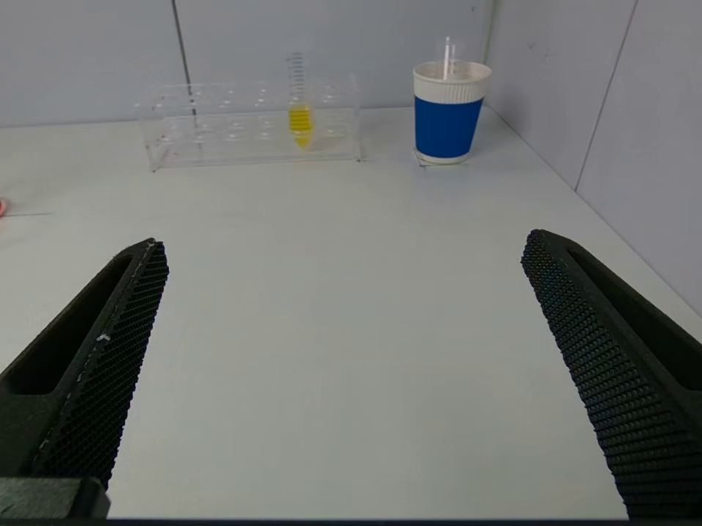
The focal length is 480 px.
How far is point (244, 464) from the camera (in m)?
0.241
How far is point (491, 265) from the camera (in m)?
0.367
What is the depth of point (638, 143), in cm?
36.6
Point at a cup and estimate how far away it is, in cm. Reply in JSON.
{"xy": [449, 81], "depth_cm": 45.1}
